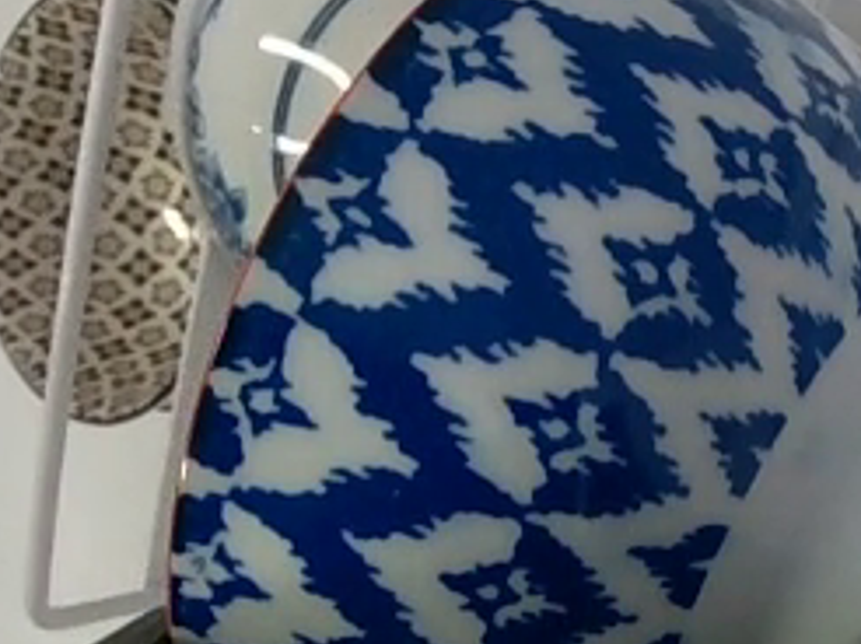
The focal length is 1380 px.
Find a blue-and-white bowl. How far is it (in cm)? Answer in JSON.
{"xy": [593, 411], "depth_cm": 11.7}
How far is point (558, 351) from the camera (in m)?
0.116
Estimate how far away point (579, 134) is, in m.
0.119
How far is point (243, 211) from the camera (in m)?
0.241
